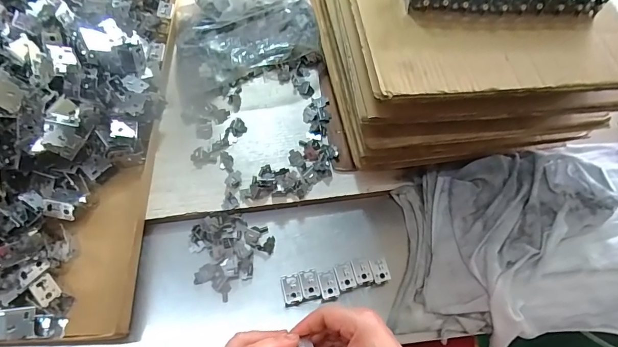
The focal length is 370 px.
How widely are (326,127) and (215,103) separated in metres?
0.173

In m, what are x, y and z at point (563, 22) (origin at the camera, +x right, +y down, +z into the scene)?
(0.291, -0.173, 0.423)

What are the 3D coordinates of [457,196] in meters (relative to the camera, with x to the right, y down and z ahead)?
(0.195, 0.030, 0.485)

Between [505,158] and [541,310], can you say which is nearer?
[541,310]

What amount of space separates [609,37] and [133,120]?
1.893ft

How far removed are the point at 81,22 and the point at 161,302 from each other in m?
0.405

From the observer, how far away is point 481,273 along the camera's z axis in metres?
0.449

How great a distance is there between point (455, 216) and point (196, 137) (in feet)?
1.237

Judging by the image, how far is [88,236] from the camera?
0.448 meters

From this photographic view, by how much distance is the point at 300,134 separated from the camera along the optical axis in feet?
1.807

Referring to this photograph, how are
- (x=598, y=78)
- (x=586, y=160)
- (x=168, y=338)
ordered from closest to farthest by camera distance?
(x=598, y=78), (x=168, y=338), (x=586, y=160)

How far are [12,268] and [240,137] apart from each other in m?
0.310

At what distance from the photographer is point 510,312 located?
1.415 feet

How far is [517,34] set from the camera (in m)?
0.404

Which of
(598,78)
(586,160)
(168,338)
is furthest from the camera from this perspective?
(586,160)

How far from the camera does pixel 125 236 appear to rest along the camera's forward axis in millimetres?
442

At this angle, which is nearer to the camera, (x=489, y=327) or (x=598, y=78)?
(x=598, y=78)

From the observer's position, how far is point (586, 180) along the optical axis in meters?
0.447

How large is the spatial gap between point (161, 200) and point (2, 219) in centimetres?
16.8

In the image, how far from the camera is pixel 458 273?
1.521 ft

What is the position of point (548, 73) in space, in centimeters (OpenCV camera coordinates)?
(24.6, -10.3, 37.9)

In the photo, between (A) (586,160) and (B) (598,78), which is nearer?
(B) (598,78)

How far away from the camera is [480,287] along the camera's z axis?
1.476ft
